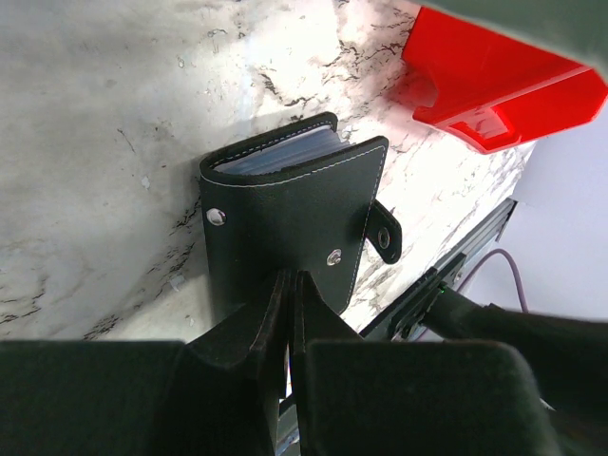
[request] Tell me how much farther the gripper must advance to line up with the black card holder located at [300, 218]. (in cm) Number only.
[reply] 0.9
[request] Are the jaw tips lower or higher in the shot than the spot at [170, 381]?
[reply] higher
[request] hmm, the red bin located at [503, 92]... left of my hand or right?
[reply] right
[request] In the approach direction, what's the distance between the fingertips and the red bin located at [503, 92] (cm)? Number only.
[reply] 5.5
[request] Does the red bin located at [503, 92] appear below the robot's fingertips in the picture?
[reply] no
